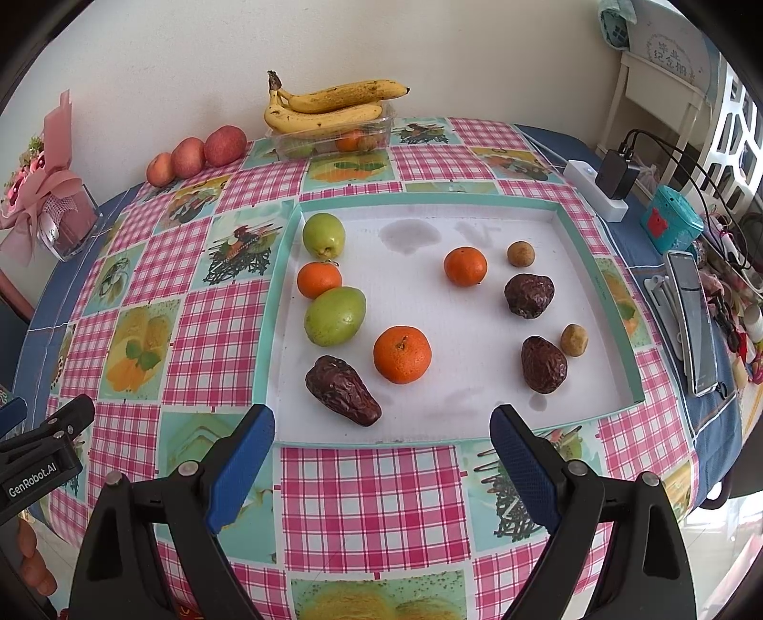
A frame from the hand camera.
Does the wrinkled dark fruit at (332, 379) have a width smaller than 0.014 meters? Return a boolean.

False

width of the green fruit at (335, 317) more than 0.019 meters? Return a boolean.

True

